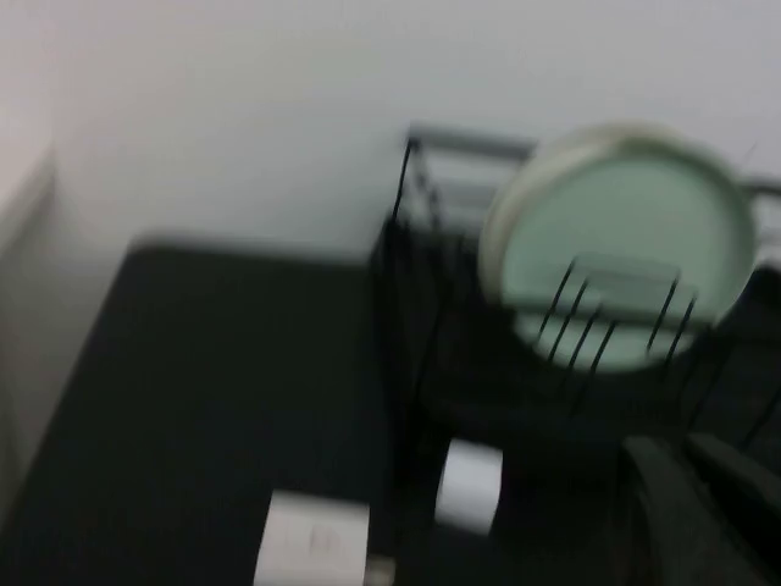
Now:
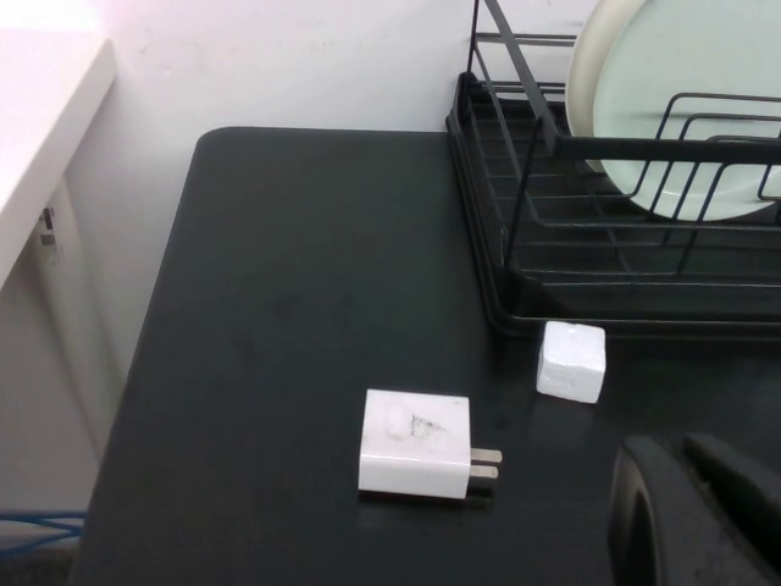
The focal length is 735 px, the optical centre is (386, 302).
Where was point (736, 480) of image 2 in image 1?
on the gripper
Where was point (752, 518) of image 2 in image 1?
on the gripper
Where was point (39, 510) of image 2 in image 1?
out of view
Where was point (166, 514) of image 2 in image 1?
out of view
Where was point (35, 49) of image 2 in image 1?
out of view
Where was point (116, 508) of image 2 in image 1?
out of view
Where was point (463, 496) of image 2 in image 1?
out of view
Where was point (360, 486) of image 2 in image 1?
out of view
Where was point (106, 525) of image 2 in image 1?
out of view
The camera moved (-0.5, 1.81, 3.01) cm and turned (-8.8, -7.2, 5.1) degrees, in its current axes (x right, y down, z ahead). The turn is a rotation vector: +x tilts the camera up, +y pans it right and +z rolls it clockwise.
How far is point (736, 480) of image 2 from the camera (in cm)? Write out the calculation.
In image 1: it moves with the camera, so can't triangulate
Depth by eye ≈ 9.4 cm
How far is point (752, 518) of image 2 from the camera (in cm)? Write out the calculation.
In image 1: it moves with the camera, so can't triangulate
Depth by eye ≈ 8.8 cm
